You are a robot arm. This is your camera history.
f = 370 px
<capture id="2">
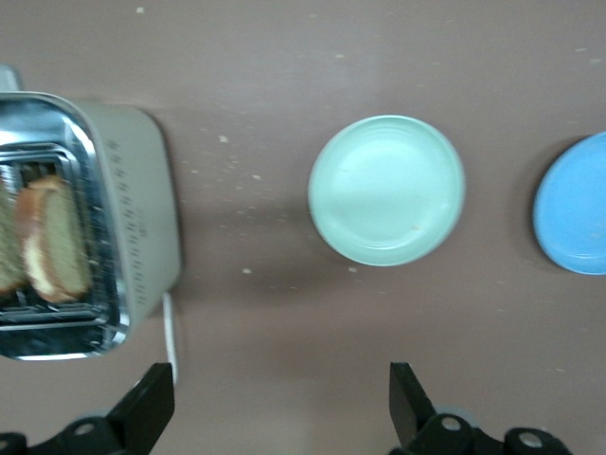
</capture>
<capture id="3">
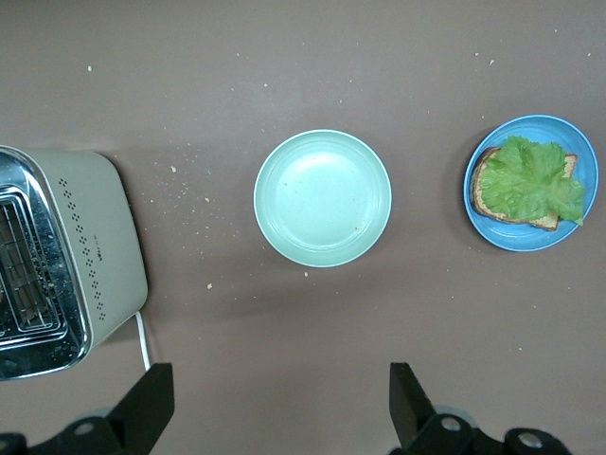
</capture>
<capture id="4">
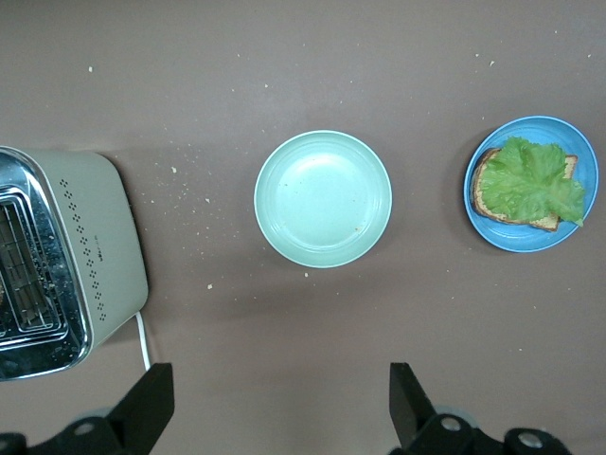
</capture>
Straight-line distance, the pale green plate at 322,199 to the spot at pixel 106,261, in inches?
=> 11.7 inches
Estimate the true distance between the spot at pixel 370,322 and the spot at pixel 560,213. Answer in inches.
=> 12.5 inches
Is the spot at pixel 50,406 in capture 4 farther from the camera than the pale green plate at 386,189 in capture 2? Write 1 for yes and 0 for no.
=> 1
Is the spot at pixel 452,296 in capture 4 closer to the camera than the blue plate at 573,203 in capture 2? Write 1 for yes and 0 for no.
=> 0
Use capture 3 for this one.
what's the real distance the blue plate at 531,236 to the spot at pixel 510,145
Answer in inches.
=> 5.7 inches
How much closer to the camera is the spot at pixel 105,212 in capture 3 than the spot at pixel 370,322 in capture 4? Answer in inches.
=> 4.8 inches
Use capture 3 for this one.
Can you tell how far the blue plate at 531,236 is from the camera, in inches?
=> 21.8 inches
